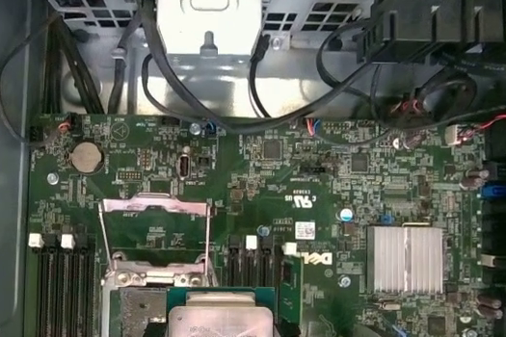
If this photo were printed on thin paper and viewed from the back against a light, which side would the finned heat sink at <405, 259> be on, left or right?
left
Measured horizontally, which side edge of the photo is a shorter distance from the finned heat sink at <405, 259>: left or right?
right
